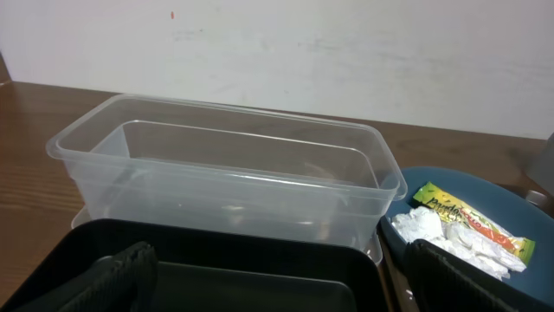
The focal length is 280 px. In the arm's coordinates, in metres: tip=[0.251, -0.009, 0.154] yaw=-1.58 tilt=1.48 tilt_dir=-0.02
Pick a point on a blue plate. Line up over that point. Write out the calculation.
Blue plate: at (500, 204)
Where the gripper would land: below the image
Error right in the image ≈ 0.297 m
Error up in the image ≈ 0.203 m
Image right, in the arm's axes = (cos(yaw), sin(yaw)) = (cos(-1.58), sin(-1.58)) = (-0.009, -1.000)
Image up, in the arm's axes = (-sin(yaw), cos(yaw)) = (1.000, -0.009)
Move = error right × image right + error up × image up = 0.297 × (-0.009, -1.000) + 0.203 × (1.000, -0.009) = (0.200, -0.299) m
Goal = tip + move = (0.251, -0.009) + (0.200, -0.299) = (0.451, -0.308) m
Distance to move = √(0.200² + (-0.299)²) = 0.360 m
Lined up before the move (within 0.02 m)? 0.360 ≥ 0.02, so no
